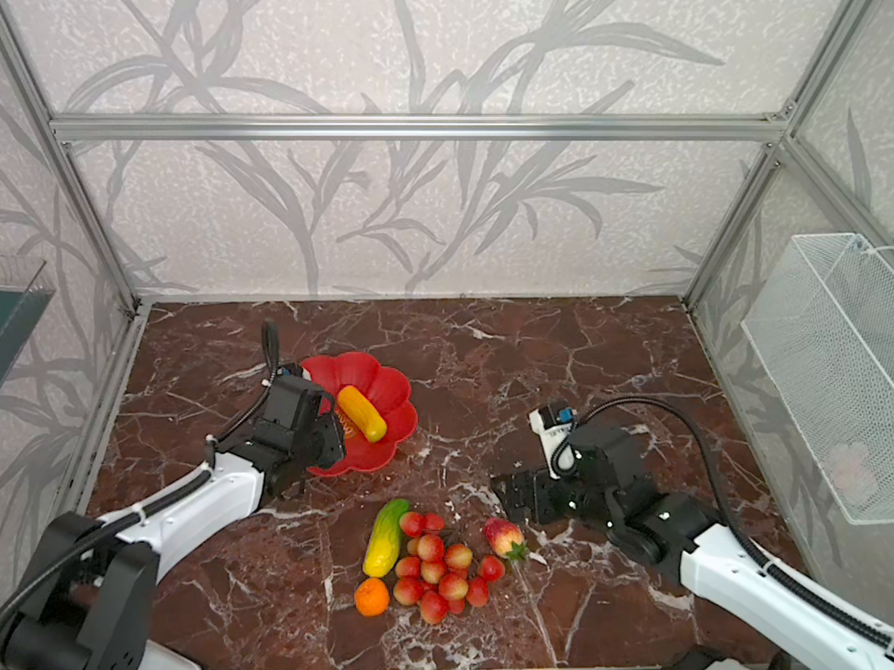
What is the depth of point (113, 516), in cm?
49.4
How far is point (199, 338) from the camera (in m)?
1.176
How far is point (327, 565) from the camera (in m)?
0.889
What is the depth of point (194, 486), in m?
0.553
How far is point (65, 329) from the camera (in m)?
1.052
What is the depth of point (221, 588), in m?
0.865
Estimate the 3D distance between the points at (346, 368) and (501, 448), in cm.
30.9
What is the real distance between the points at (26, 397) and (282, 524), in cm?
45.4
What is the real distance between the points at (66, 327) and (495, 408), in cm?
78.1
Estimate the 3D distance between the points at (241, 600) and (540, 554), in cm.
44.9
